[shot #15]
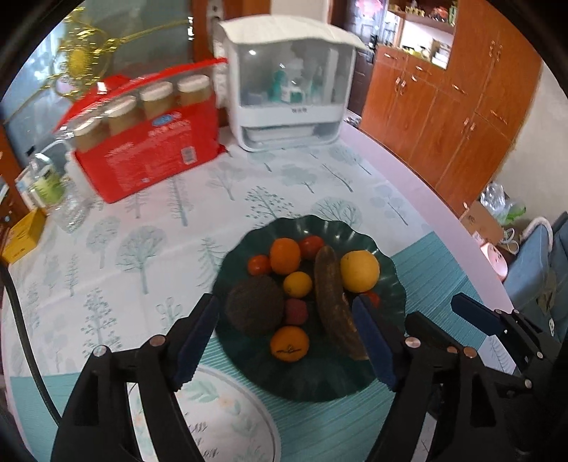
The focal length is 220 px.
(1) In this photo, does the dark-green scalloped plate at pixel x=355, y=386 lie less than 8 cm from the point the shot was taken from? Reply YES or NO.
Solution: NO
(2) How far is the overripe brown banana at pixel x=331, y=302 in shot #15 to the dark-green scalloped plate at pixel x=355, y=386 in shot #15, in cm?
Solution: 10 cm
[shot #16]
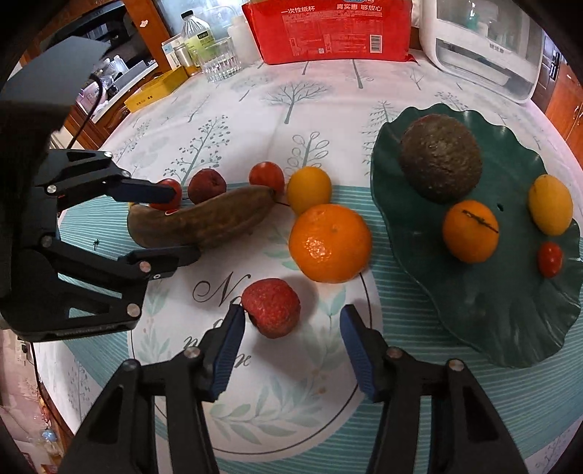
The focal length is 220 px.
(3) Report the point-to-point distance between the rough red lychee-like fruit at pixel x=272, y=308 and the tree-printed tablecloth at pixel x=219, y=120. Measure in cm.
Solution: 26 cm
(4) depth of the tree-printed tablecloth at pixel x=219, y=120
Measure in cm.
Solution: 25 cm
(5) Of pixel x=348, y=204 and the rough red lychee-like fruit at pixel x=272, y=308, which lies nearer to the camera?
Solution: the rough red lychee-like fruit at pixel x=272, y=308
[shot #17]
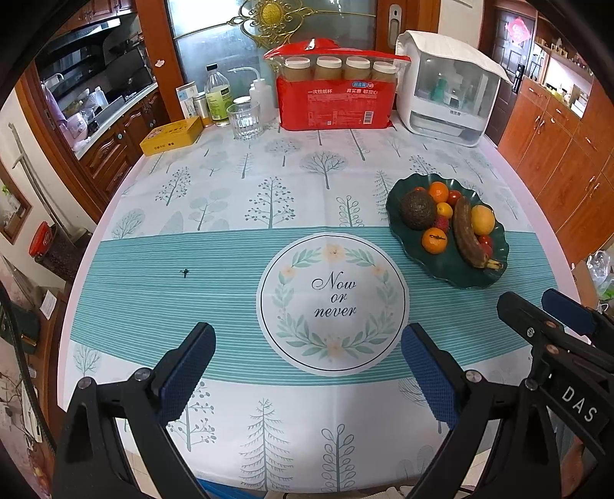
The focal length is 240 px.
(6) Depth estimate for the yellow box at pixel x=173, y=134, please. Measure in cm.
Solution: 51 cm
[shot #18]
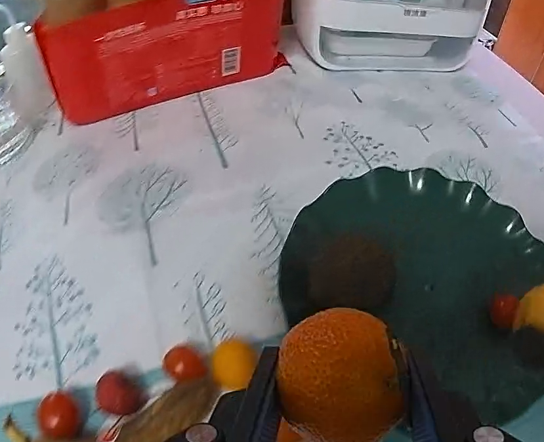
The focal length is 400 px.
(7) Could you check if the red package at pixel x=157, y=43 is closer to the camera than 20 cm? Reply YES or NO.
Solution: NO
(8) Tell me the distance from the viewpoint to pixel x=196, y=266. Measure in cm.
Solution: 33 cm
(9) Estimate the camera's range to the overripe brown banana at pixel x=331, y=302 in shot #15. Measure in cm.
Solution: 23 cm
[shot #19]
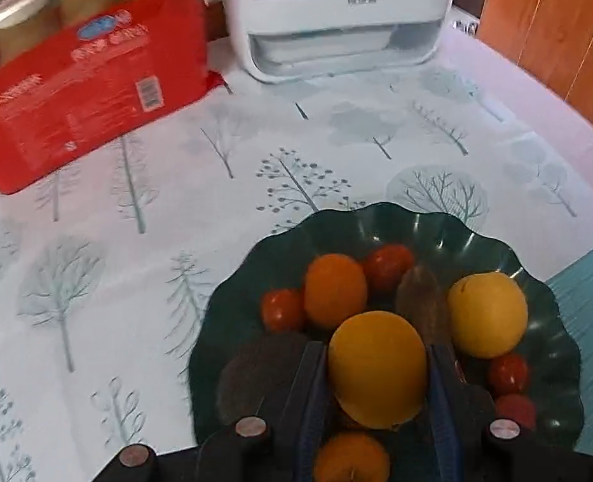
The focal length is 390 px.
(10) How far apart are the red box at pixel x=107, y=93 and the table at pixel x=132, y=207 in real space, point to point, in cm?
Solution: 12 cm
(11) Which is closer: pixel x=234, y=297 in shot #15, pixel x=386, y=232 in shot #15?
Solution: pixel x=234, y=297 in shot #15
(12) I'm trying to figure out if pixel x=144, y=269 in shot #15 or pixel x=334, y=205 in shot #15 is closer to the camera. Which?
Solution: pixel x=144, y=269 in shot #15
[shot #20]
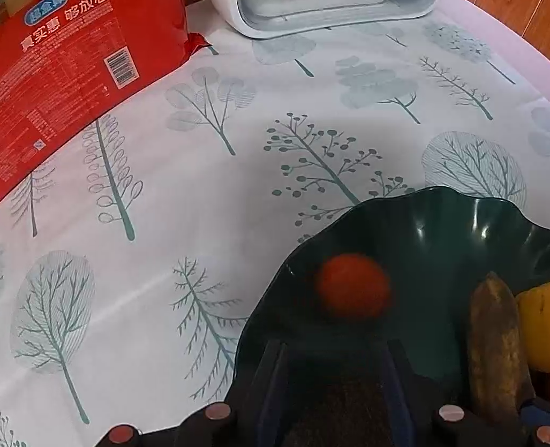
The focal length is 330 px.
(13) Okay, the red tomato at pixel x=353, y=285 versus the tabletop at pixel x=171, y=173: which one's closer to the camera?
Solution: the red tomato
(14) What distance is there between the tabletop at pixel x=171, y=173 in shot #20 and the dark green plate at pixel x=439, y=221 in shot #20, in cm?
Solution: 18 cm
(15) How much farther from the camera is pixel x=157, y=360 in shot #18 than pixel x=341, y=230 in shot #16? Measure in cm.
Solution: 17 cm
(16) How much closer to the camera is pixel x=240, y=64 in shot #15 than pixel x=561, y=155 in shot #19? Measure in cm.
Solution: 6 cm
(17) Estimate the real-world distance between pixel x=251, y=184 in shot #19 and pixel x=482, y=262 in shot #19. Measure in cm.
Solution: 20 cm
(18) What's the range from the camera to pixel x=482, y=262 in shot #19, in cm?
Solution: 25 cm
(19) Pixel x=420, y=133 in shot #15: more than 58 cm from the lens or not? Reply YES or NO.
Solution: YES
